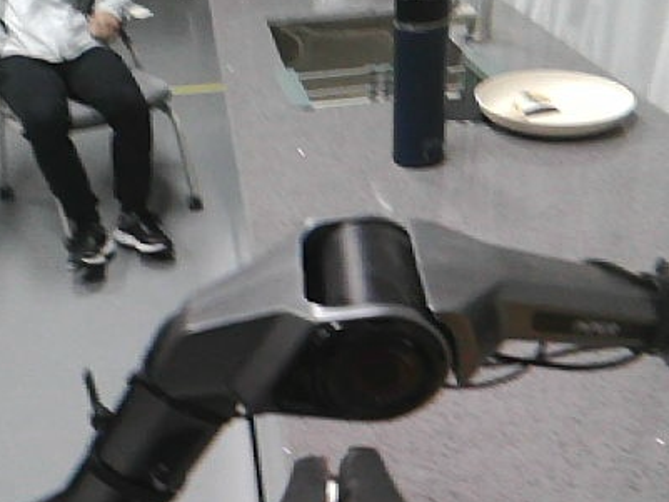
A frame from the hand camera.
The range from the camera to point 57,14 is 233 cm.
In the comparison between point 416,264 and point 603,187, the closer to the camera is point 416,264.
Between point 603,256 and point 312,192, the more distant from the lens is point 312,192.
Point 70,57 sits 236 cm from the camera.
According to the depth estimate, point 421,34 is 99 cm from the camera.
